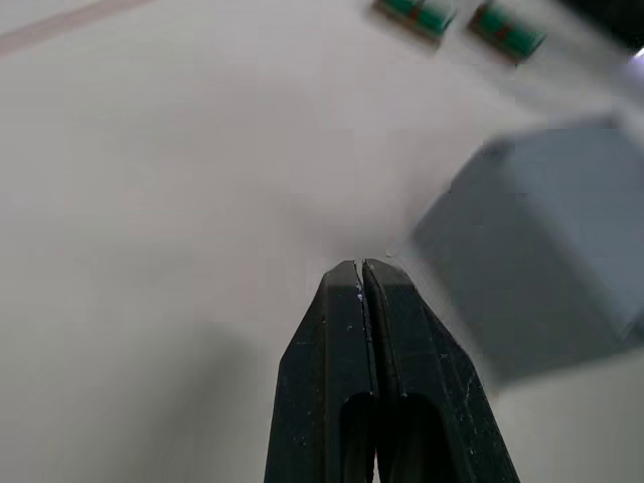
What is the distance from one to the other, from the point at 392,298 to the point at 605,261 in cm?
7.3

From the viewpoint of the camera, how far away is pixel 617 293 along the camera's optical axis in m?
0.102

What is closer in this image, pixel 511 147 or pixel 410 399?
pixel 410 399

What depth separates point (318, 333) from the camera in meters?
0.069

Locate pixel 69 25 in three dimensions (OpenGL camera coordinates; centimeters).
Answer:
(-12.1, 10.2, -18.7)

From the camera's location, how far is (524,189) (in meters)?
0.115

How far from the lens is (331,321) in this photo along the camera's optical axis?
69 mm

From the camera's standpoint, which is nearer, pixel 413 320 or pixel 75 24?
pixel 413 320

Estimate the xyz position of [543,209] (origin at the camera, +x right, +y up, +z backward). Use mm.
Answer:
(63, 9, -113)

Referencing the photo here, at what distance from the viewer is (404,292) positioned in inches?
2.90

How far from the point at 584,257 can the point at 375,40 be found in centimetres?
18.8

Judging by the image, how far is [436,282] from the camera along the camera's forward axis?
0.499 ft

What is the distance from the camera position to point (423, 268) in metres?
0.155

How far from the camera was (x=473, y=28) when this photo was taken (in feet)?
0.890

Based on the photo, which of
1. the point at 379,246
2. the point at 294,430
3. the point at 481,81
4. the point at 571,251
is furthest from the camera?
the point at 481,81

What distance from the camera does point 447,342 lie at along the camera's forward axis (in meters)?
0.066

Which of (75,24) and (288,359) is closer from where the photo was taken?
(288,359)

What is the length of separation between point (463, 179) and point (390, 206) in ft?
0.137

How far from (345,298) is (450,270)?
3.25 inches

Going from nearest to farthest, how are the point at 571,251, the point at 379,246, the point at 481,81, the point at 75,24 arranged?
1. the point at 571,251
2. the point at 379,246
3. the point at 75,24
4. the point at 481,81

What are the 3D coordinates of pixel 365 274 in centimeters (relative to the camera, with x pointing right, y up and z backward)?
(0.9, -0.7, -8.3)

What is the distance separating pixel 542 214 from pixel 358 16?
0.198m

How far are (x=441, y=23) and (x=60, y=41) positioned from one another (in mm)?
211
